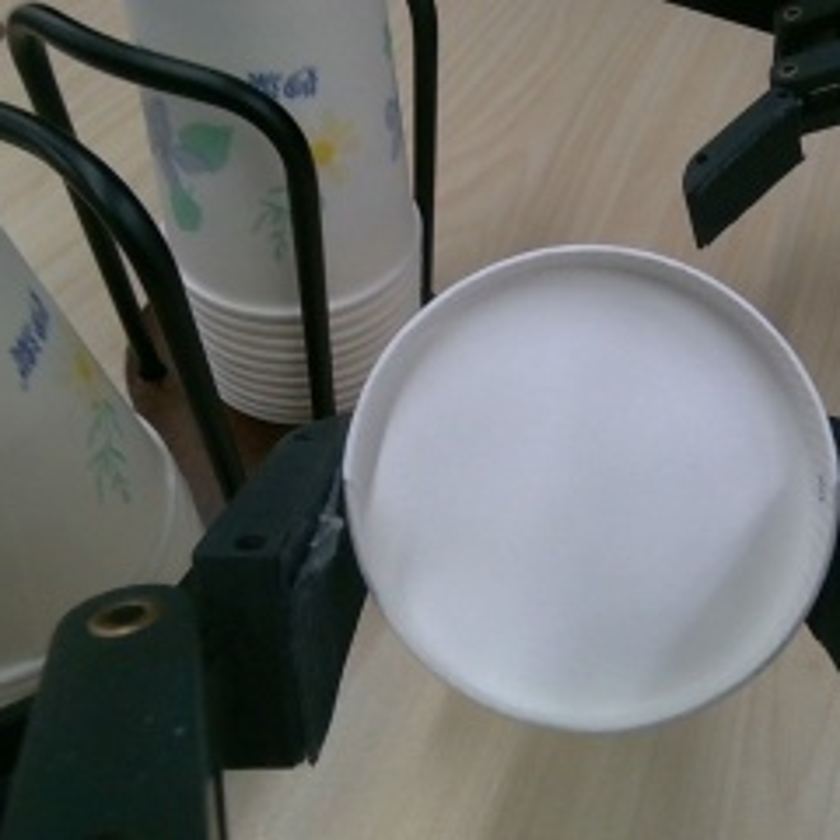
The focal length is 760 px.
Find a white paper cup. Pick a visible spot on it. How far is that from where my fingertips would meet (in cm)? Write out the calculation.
Where the fingertips would meet: at (569, 470), depth ≈ 11.4 cm
White paper cup: at (593, 463), depth ≈ 8.6 cm
Forward = object depth − fingertip depth = 8.6 − 11.4 = -2.8 cm
Right of the fingertips ≈ 0.0 cm
Down from the fingertips ≈ -0.3 cm
Straight-line distance = √(forward² + right² + down²) = √((-2.8)² + 0.0² + (-0.3)²) = 2.8 cm
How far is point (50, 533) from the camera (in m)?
0.129
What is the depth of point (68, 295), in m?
0.274
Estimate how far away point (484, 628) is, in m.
0.084
